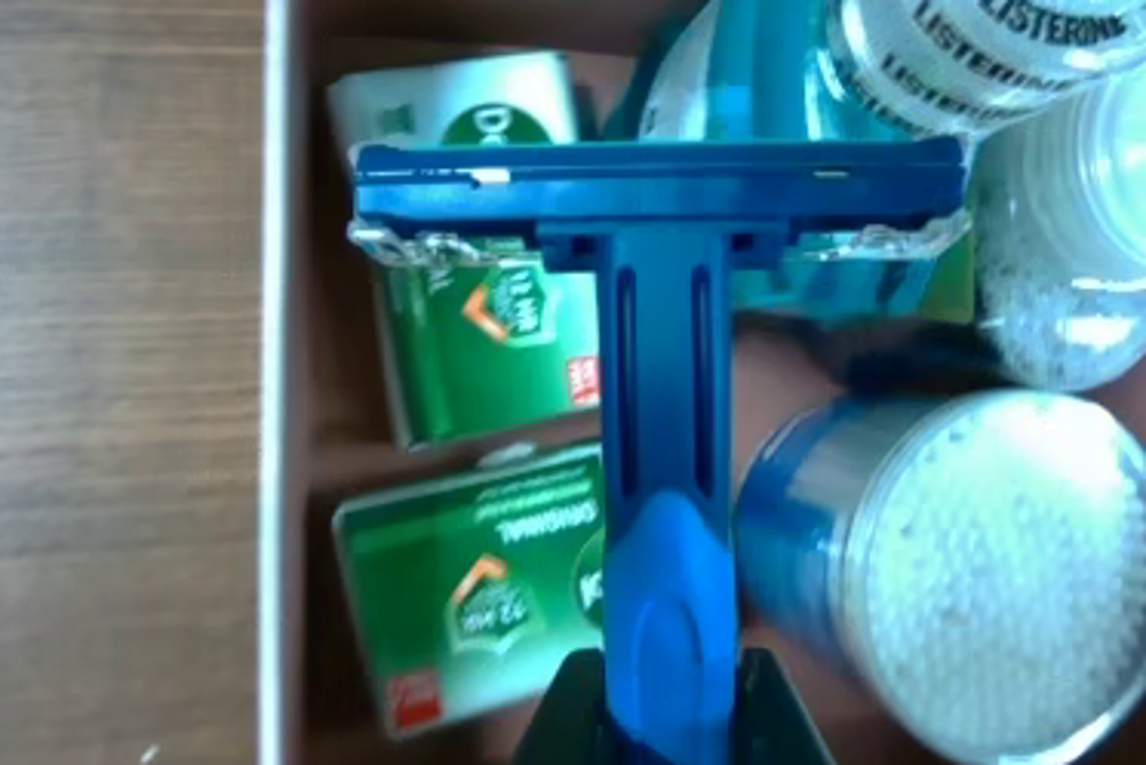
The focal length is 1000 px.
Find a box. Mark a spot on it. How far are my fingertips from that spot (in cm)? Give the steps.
Where the fingertips would meet: at (670, 698), depth ≈ 9.5 cm
Box: at (471, 548), depth ≈ 22.8 cm
Forward = object depth - fingertip depth = 22.8 - 9.5 = 13.3 cm
Right of the fingertips ≈ -4.7 cm
Down from the fingertips ≈ 1.3 cm
Distance = √(forward² + right² + down²) = √(13.3² + (-4.7)² + 1.3²) = 14.2 cm
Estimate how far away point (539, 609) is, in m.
0.232
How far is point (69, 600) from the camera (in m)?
0.230
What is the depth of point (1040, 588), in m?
0.213
